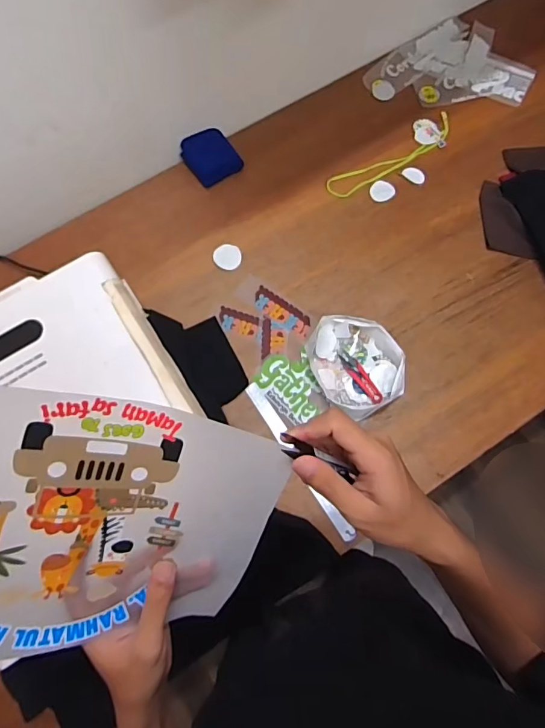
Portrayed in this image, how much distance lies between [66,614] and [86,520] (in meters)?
0.08

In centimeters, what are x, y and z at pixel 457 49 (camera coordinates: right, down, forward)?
(47.2, -80.1, 114.4)

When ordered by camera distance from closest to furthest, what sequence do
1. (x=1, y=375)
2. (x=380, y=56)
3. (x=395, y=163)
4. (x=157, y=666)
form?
(x=157, y=666) < (x=1, y=375) < (x=395, y=163) < (x=380, y=56)

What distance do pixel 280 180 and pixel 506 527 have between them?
137.8cm

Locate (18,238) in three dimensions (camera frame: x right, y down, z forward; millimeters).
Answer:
(-564, -278, 997)

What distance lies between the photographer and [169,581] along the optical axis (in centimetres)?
34.5

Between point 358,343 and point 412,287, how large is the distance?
177 millimetres

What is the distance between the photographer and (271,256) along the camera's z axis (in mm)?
968

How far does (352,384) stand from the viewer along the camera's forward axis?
2.831 ft

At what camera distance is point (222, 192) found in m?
1.04

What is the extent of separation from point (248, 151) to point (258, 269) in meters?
0.31

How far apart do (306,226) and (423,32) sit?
662mm

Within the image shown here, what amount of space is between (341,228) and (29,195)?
67.3 cm

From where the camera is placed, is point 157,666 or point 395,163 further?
point 395,163

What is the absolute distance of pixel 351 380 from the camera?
0.86 m

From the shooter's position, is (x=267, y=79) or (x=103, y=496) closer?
(x=103, y=496)

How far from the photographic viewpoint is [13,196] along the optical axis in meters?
0.93

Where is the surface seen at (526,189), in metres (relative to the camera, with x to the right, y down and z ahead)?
(0.543, -0.372, 0.960)

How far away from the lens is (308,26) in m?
0.99

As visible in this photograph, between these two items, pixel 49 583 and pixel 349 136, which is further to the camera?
pixel 349 136

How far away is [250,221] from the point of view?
1.01m

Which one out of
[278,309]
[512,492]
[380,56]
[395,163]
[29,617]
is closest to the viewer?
[29,617]

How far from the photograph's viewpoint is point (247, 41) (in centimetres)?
94.0
